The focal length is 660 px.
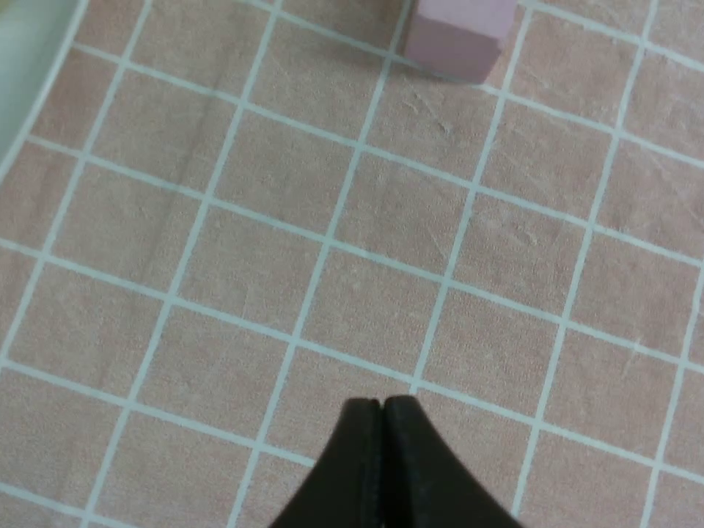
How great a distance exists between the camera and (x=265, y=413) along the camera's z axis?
0.248m

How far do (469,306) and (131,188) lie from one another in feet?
0.454

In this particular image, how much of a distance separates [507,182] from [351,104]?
0.070 metres

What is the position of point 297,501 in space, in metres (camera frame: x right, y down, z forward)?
(-0.007, 0.029, 0.082)

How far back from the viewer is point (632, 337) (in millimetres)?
262

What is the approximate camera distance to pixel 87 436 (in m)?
0.242

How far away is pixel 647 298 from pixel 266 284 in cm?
15.1

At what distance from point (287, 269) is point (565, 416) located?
0.397ft

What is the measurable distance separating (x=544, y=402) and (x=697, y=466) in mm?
64

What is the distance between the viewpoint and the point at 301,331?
0.253 meters

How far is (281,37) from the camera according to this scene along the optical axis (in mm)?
271

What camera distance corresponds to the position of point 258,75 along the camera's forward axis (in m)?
0.267

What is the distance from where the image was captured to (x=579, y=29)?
280 mm

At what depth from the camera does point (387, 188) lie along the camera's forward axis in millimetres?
264

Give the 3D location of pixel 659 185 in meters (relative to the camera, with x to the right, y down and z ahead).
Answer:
(0.125, -0.032, 0.272)

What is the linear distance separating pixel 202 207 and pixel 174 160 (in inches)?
0.85

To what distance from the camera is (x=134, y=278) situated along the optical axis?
25.2cm

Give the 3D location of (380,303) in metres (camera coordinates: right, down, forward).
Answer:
(0.011, 0.015, 0.257)
